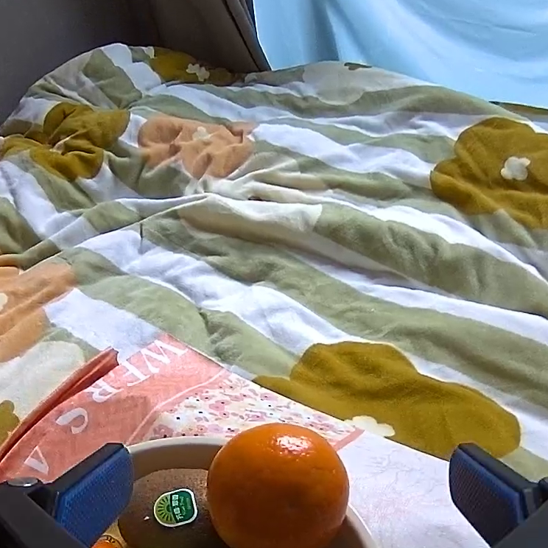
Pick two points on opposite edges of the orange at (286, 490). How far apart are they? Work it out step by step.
Physical size ≈ 6.1 cm
Endpoints: (208, 510), (346, 475)
Size in the image = √((346 − 208)² + (510 − 475)²) = 142 px
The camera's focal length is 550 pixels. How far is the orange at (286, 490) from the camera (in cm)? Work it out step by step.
Distance = focal length × physical size ÷ size in the image = 550 × 6.1 ÷ 142 = 23.6 cm
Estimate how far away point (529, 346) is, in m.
0.556
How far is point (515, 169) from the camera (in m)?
0.764
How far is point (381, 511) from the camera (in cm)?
27.6
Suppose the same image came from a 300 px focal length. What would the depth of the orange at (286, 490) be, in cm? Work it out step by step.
Distance = focal length × physical size ÷ size in the image = 300 × 6.1 ÷ 142 = 12.9 cm
